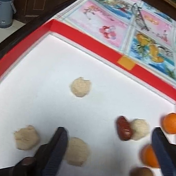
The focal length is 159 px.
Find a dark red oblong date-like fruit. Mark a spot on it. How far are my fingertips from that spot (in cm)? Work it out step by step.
Where the fingertips would meet: pixel (109, 129), depth ~ 13.1 cm
Dark red oblong date-like fruit: pixel (123, 128), depth ~ 16.9 cm
Ahead = object depth - fingertip depth = 16.9 - 13.1 = 3.8 cm
Right of the fingertips ~ 1.6 cm
Down from the fingertips ~ 0.9 cm
Total distance = sqrt(ahead**2 + right**2 + down**2) = sqrt(3.8**2 + 1.6**2 + 0.9**2) = 4.2 cm
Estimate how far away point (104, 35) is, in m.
0.30
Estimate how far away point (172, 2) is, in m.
1.00
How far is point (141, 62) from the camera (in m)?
0.30
